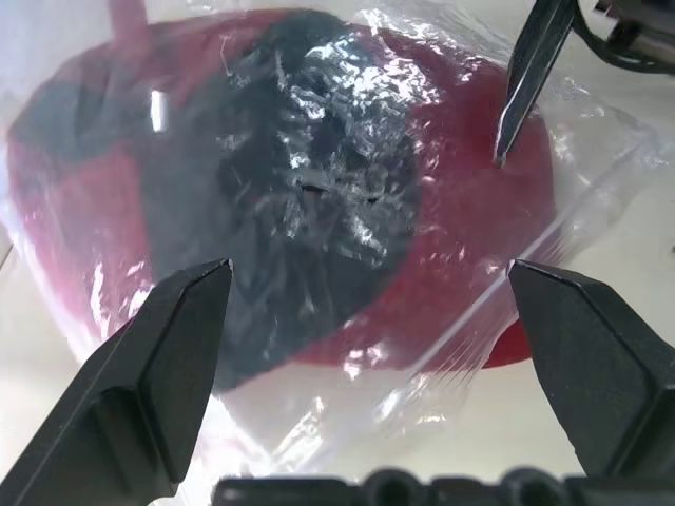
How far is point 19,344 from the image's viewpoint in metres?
0.174

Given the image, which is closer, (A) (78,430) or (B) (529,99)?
(A) (78,430)

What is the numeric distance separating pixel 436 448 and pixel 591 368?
105mm

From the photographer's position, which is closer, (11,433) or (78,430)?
(78,430)

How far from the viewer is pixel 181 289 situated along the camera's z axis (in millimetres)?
77

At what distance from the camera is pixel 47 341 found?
17.3cm

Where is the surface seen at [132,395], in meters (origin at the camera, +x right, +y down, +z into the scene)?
(-0.030, 0.021, 0.060)

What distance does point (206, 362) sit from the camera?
83 millimetres

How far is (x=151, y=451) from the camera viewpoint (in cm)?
6.6

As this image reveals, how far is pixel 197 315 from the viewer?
7.9 cm

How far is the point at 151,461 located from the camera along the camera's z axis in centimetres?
6.7

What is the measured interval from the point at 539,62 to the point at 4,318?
23.4cm

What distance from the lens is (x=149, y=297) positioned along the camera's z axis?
76 millimetres

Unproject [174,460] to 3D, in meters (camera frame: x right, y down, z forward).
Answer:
(-0.028, 0.035, 0.070)

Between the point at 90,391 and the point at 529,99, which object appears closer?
the point at 90,391

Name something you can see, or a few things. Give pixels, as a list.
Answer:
- bagged cap (315,200)
